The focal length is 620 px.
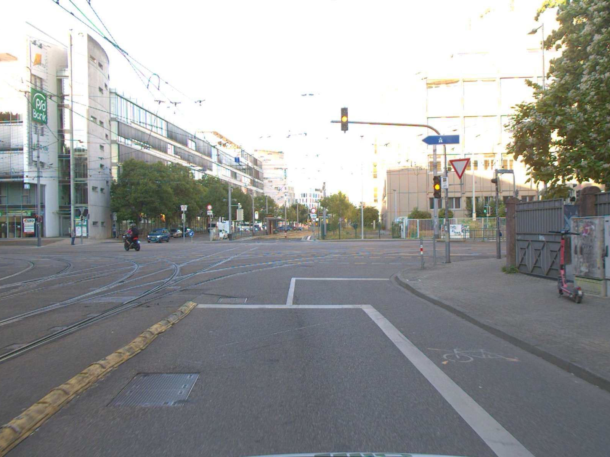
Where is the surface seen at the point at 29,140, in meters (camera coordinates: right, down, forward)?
(-32.90, -10.08, 75.00)

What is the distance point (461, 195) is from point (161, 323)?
239ft

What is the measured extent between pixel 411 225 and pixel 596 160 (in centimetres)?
4874

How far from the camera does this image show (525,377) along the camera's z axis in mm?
6296

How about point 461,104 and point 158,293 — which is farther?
point 461,104

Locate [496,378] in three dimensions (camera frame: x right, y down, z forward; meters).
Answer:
(1.96, 1.47, 6.26)

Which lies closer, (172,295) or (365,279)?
(172,295)

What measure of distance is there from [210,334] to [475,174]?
73939mm

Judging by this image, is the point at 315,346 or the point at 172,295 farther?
the point at 172,295

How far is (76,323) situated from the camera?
10.2m

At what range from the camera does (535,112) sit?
64.9 feet

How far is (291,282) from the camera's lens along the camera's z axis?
1720 cm

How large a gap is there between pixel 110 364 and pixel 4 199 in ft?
261

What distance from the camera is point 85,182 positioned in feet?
262

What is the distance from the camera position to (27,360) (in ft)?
24.6

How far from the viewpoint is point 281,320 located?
10.4 meters

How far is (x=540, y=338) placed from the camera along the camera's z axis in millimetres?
8066

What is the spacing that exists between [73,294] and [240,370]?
962cm

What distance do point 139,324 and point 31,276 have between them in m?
13.6

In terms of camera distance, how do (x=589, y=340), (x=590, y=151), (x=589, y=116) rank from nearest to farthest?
(x=589, y=340) → (x=589, y=116) → (x=590, y=151)

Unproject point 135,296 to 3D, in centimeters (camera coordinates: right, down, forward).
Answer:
(-385, 148, 1421)

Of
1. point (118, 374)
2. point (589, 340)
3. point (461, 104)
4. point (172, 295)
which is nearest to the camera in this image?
point (118, 374)

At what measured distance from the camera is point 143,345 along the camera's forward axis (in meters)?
7.85
